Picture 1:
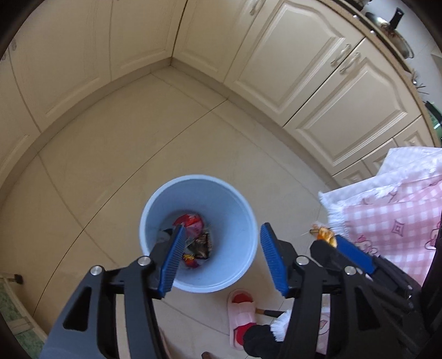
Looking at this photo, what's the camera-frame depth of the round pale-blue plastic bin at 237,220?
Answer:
41.1 cm
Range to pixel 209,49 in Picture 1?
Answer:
71.3 cm
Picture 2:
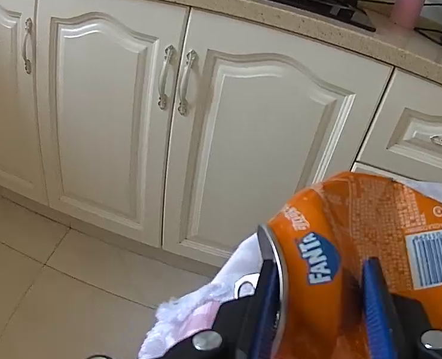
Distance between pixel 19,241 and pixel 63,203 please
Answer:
22.0 cm
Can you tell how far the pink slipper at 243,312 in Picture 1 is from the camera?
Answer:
43.5 cm
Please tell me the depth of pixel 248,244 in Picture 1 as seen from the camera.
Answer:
35.7 cm
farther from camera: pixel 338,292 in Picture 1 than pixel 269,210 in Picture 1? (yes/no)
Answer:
No
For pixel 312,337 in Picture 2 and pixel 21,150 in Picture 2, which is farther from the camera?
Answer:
Pixel 21,150 in Picture 2
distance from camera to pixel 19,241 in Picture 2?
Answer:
107.2 cm
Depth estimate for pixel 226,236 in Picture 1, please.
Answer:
47.0 cm
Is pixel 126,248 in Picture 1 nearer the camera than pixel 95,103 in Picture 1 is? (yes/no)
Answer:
Yes
